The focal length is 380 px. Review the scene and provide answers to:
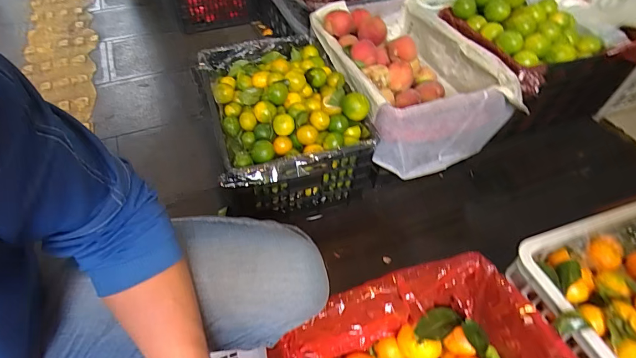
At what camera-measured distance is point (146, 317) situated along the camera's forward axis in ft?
1.180

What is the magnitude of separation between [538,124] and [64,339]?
1.312 m

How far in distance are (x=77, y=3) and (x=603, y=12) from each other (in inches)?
74.27

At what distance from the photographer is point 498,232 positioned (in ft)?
3.076

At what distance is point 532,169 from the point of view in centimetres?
111.9

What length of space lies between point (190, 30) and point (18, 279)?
4.456ft

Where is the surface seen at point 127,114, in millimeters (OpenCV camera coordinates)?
(-615, -208, 1163)

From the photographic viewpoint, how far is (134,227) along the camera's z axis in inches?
14.01

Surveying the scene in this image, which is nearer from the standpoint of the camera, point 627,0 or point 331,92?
point 331,92

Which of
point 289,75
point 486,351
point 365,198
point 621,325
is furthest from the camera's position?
point 365,198

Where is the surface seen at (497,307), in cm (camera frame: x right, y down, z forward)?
(26.1, 18.7, 57.5)

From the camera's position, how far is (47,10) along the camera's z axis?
1456 millimetres

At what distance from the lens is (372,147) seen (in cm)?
82.0

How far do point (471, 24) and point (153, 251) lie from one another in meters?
1.060

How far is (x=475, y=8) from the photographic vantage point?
108.2cm

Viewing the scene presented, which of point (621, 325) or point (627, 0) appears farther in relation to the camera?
point (627, 0)

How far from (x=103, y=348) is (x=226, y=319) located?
0.490ft

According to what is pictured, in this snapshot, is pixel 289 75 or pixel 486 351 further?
pixel 289 75

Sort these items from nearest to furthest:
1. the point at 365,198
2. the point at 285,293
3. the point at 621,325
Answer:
1. the point at 285,293
2. the point at 621,325
3. the point at 365,198

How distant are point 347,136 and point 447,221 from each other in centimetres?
33.8

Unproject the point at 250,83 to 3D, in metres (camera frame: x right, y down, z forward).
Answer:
(-0.172, -0.243, 0.935)

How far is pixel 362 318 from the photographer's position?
0.557m

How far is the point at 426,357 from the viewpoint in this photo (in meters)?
0.621
